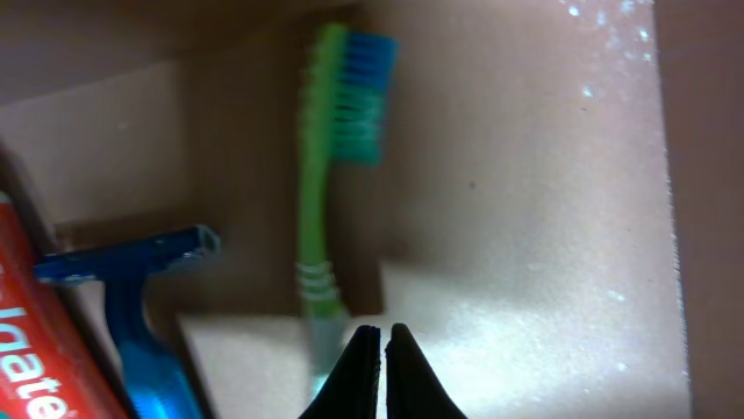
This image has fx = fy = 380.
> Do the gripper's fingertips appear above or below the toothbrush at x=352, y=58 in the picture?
below
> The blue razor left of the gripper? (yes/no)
yes
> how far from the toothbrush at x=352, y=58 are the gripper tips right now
approx. 7.1 centimeters
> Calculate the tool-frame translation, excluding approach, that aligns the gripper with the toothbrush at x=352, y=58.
left by 0.4 centimeters, then up by 6.5 centimeters
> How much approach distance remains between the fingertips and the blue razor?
approx. 0.6 centimeters
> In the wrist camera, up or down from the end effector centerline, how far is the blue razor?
up by 2.0 centimeters
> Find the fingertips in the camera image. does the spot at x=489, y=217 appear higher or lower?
higher
